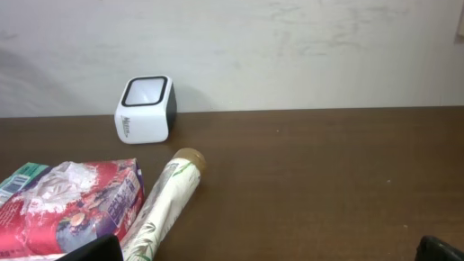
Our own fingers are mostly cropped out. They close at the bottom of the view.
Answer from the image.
Question: How far is the green carton at pixel (16,183) from me, looking through this camera (m)? Roughly is fine. Tell me briefly.
Answer: About 0.34m from the camera.

Question: How should I move, left or right, to get my gripper in line with the white tube at pixel (161,220)? Tell me briefly.
Answer: Confirmed: left.

Question: Please report the distance between the lens and the white tube at pixel (161,220). (in m) Roughly is fine. Tell me briefly.
Answer: Depth: 0.29m.

Question: What direction, left or right, puts the gripper in line with the green carton at pixel (16,183)? Tell me briefly.
Answer: Pretty sure it's left.

